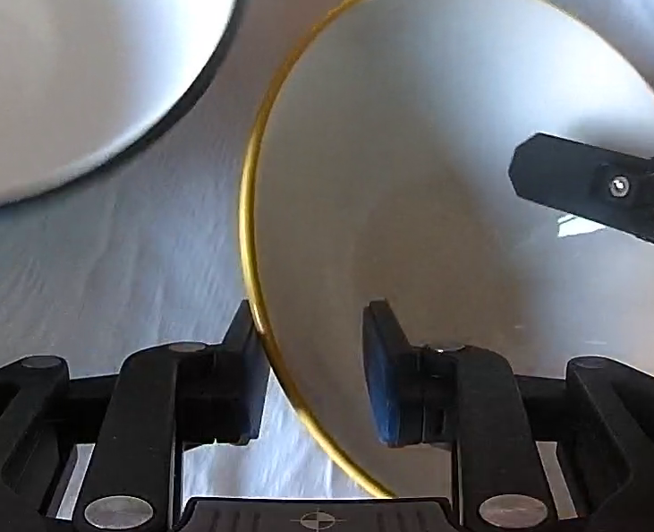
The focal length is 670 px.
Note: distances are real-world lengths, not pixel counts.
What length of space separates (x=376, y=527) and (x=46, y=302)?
13.7 cm

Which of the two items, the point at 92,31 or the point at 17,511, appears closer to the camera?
the point at 17,511

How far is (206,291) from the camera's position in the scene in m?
0.196

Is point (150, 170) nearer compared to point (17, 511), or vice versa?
point (17, 511)

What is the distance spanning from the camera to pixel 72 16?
7.44 inches

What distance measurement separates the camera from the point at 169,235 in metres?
0.194

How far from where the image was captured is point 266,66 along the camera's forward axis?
219mm

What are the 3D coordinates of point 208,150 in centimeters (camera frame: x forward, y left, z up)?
(20.4, 3.7, 3.5)

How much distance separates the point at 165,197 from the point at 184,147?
0.058 ft

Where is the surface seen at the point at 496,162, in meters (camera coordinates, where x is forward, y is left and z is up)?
(0.182, -0.048, 0.028)

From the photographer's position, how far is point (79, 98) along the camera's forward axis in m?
0.187

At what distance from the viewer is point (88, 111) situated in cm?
18.7

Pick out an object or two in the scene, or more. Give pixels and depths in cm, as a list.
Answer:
- white gold-rimmed bowl (457, 157): 17.8 cm

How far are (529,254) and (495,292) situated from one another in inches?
0.60

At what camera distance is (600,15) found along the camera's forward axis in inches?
12.28

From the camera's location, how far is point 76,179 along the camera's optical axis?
0.384 feet

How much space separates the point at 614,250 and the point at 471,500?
142 mm

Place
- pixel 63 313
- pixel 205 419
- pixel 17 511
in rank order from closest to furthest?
pixel 17 511 → pixel 205 419 → pixel 63 313
